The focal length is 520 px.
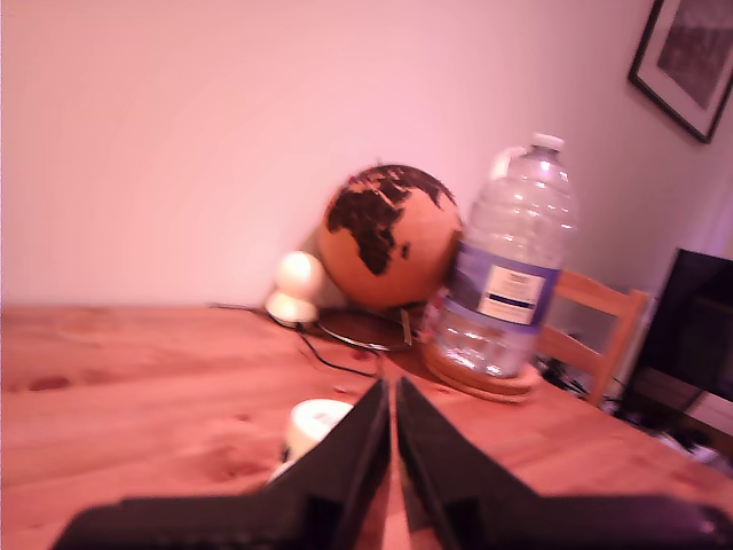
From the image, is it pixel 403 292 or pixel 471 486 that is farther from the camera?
pixel 403 292

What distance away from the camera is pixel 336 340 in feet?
2.74

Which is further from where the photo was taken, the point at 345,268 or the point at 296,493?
the point at 345,268

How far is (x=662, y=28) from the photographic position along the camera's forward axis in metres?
1.52

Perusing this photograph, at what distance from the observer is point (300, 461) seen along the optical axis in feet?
0.30

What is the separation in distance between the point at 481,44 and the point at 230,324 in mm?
737

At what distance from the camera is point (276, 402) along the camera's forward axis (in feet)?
1.95

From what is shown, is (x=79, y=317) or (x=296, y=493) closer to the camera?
(x=296, y=493)

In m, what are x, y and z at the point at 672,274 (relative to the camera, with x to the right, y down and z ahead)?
(1.053, -0.040, 1.870)

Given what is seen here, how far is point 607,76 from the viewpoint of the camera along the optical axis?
1.38m

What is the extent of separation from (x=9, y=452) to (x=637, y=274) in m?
1.99

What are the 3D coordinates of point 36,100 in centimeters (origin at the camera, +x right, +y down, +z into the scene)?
(-40.7, -22.0, 61.6)

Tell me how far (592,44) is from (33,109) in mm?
1221

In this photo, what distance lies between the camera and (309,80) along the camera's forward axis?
0.82 meters

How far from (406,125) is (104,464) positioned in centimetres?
75.7

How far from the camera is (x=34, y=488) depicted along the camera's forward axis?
38.0 centimetres

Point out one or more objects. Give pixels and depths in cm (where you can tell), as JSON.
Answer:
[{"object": "large water bottle", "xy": [505, 268]}, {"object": "cork globe", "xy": [384, 235], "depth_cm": 76.7}, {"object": "round mat", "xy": [481, 377], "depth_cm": 76.0}]

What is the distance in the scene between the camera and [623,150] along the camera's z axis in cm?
156.0
